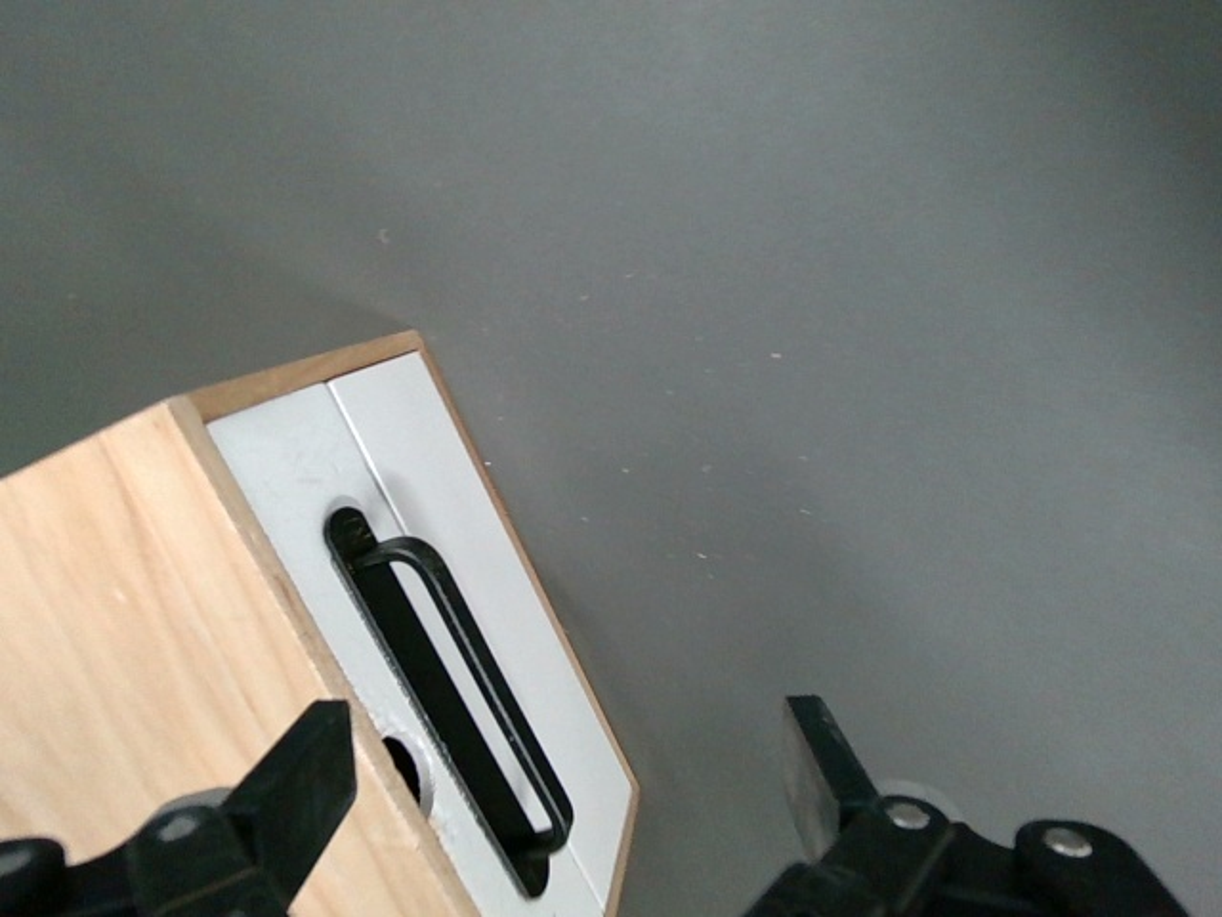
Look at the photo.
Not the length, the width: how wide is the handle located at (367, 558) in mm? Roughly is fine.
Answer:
39 millimeters.
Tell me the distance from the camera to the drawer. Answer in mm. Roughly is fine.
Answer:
351 millimeters.
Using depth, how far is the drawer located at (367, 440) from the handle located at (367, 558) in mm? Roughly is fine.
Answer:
69 millimeters.
